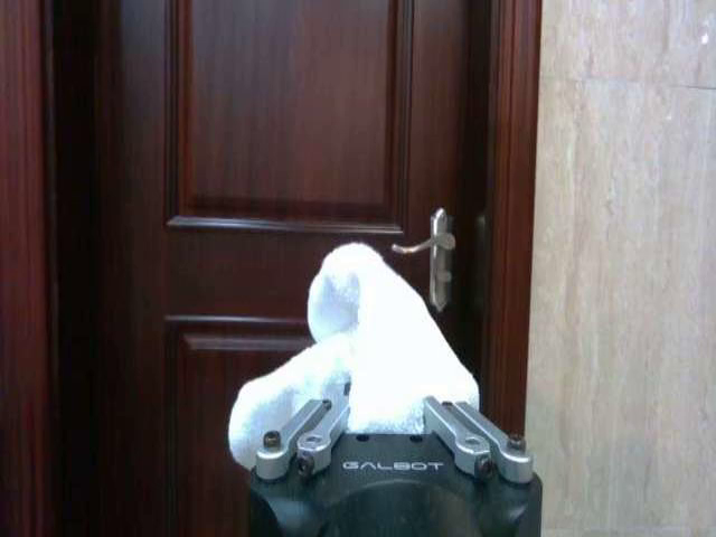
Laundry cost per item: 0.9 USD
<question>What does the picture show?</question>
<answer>A robot gripper holds a white, fluffy cloth in front of a closed dark wooden door beside a beige wall.</answer>
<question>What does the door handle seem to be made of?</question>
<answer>Silvery metal</answer>
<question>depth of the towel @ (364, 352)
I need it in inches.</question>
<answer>6.9 inches</answer>
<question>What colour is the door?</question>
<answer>Dark reddish brown</answer>
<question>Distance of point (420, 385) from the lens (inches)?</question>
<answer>6.8 inches</answer>
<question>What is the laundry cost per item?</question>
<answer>The laundry cost is 0.9 USD per item.</answer>
